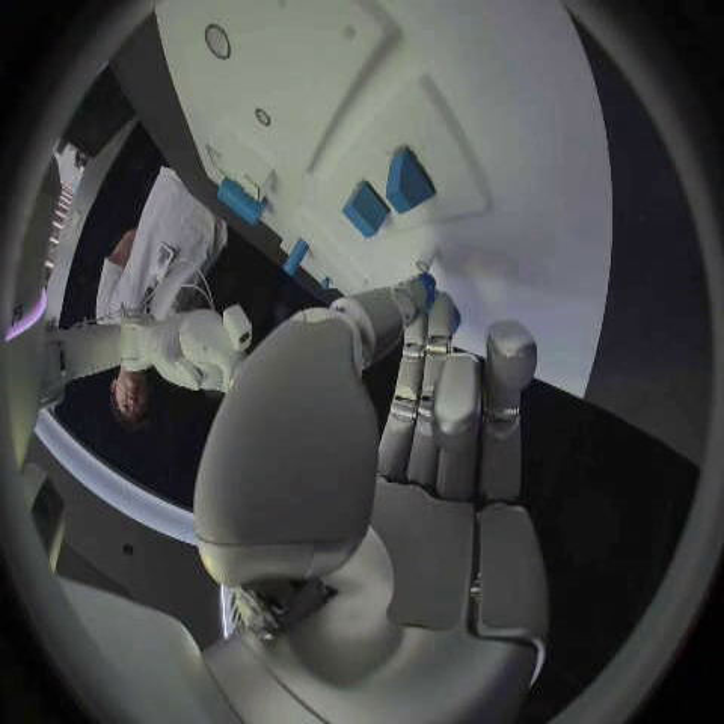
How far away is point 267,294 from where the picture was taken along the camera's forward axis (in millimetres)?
651

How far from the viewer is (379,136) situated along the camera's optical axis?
7.0cm

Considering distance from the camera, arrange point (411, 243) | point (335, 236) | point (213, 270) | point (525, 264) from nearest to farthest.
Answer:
point (525, 264) < point (411, 243) < point (335, 236) < point (213, 270)

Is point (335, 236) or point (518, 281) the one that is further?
point (335, 236)

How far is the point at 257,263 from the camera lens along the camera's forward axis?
23.30 inches

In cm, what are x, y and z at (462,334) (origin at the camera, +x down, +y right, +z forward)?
(-2.4, 10.9, 21.0)

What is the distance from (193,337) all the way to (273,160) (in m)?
0.256

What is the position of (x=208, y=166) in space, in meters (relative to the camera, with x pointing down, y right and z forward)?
(-0.224, -0.223, 0.192)

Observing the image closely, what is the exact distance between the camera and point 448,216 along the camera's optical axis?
0.085m

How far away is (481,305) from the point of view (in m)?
0.142

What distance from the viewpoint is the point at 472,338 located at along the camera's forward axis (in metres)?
0.200

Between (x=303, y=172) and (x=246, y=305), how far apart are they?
617 millimetres

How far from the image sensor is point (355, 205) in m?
0.098

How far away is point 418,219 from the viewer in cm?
9.9

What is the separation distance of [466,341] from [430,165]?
0.179 metres

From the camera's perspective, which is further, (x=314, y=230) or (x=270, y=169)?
(x=314, y=230)

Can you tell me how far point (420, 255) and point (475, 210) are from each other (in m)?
0.066

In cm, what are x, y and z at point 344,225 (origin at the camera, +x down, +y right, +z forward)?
(-9.1, -1.6, 15.7)

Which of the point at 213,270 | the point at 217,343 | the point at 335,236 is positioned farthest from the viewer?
the point at 213,270

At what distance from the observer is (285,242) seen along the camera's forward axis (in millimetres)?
288

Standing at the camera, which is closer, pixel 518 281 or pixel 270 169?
pixel 518 281

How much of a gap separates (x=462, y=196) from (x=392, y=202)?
3.1 centimetres

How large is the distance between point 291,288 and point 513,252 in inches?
28.36
